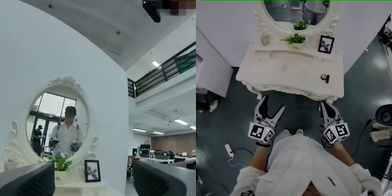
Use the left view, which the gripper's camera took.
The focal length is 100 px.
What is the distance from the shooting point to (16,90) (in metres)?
0.612

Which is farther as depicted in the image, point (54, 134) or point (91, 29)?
point (91, 29)

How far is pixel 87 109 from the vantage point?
31.96 inches

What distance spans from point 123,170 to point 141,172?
970 millimetres

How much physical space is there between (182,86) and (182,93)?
21.5 cm

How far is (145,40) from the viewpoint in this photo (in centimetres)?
428.2

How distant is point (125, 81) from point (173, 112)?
424.9cm

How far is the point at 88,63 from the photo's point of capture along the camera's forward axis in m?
1.070

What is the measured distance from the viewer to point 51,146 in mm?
600

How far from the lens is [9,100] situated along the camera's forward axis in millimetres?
561

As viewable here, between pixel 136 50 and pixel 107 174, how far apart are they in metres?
5.670

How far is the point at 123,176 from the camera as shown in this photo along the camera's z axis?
2.417ft

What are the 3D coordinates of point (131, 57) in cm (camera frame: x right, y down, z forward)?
(184.6, -229.4, 518.0)

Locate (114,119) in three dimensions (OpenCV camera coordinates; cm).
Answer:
(16.7, 20.9, 93.5)

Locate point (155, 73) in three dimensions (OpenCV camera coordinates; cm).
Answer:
(224.9, -101.7, 354.0)

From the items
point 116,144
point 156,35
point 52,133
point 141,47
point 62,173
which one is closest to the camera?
point 62,173

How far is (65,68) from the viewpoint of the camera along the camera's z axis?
89.6 centimetres

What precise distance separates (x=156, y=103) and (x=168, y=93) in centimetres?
50.5

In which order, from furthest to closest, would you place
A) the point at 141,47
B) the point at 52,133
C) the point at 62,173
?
the point at 141,47
the point at 52,133
the point at 62,173

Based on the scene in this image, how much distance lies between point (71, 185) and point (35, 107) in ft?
1.953

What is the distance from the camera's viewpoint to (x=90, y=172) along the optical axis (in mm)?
557

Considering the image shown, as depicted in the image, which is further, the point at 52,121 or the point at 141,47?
the point at 141,47

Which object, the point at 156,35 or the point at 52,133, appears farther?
the point at 156,35
